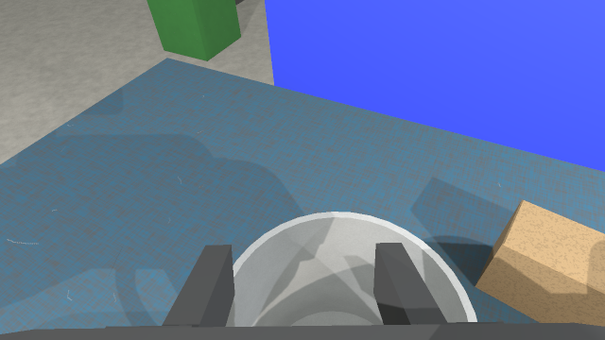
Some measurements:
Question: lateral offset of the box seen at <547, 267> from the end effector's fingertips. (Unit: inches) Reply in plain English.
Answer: The horizontal offset in the image from the tool tip to the box seen at <547, 267> is 4.9 inches right.

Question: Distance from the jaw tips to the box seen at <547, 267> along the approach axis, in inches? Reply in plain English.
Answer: Only counting the approach direction, the box seen at <547, 267> is forward of the fingertip plane by 2.3 inches.

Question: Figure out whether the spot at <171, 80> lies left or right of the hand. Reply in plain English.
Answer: Compared with the jaws, the spot at <171, 80> is off to the left.

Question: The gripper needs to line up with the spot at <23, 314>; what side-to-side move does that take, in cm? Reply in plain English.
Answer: The off-center distance of the spot at <23, 314> from the gripper centerline is 18.0 centimetres left.

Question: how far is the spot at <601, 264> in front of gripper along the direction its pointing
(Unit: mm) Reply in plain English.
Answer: The forward offset of the spot at <601, 264> from the gripper's fingertips along the tool axis is 58 millimetres.

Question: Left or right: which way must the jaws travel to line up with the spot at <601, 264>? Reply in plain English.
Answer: Relative to my fingers, the spot at <601, 264> is on my right.

